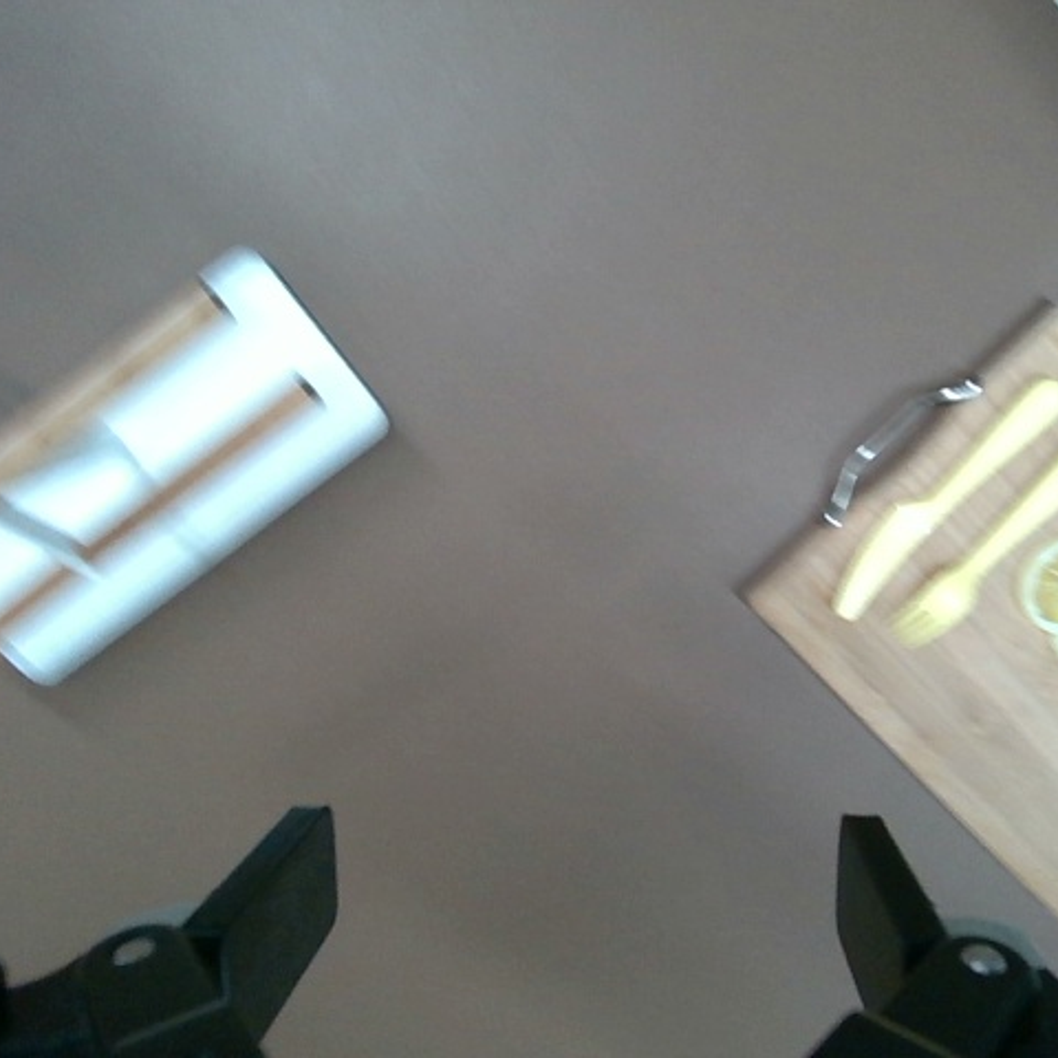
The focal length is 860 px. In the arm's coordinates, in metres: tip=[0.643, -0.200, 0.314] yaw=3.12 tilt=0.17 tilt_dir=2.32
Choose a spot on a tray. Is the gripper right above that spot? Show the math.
Tray: at (303, 386)
Where the gripper would land: (553, 532)
Offset right in the picture ≈ -0.101 m
Offset up in the picture ≈ 0.086 m
Picture right, in the arm's axes = (cos(yaw), sin(yaw)) = (cos(3.12), sin(3.12)) = (-1.000, 0.022)
Picture up, in the arm's axes = (-sin(yaw), cos(yaw)) = (-0.022, -1.000)
Move = offset right × picture right + offset up × picture up = -0.101 × (-1.000, 0.022) + 0.086 × (-0.022, -1.000) = (0.099, -0.088) m
Target = tip + move = (0.643, -0.200) + (0.099, -0.088) = (0.742, -0.288) m
Length of the move = √(0.099² + (-0.088)²) = 0.132 m
Lined up (within 0.02 m)? 0.132 ≥ 0.02, so no
